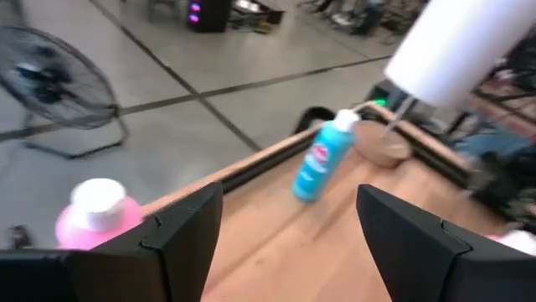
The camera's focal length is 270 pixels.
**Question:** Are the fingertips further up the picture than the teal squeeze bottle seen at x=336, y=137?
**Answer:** No.

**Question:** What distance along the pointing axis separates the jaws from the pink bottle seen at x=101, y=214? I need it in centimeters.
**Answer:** Approx. 4.6 centimeters.

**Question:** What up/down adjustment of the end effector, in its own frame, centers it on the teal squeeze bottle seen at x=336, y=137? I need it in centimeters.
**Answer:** 5.4 centimeters down.

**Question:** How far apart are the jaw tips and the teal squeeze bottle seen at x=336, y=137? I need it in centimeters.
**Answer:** Approx. 28.5 centimeters.

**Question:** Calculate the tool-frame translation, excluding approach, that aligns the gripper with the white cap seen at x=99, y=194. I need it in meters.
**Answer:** 0.118 meters left / 0.027 meters down.

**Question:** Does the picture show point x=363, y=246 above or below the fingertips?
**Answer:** Below.

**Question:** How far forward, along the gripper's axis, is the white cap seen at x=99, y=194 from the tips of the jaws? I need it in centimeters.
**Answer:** Approx. 5.4 centimeters.

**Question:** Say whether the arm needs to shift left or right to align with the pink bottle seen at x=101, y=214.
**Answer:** Left.

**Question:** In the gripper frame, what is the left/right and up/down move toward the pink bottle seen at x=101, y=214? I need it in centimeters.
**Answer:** 11.4 centimeters left / 3.7 centimeters down.

